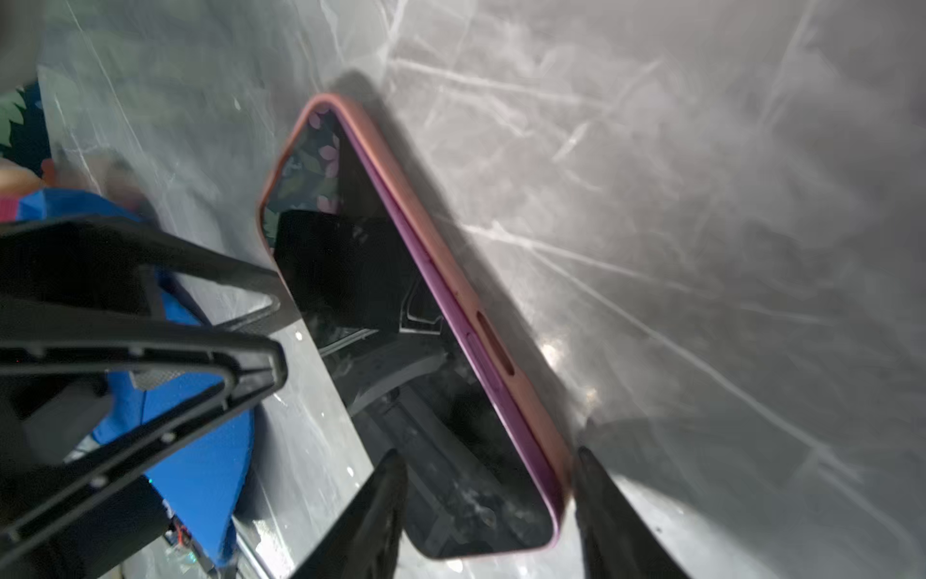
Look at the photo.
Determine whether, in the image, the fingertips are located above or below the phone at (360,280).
The fingertips appear below the phone at (360,280) in the image.
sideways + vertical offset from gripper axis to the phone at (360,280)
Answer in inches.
It's 1.6 in to the left and 1.5 in up.
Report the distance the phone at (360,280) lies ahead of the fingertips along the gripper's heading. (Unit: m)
0.039 m ahead.
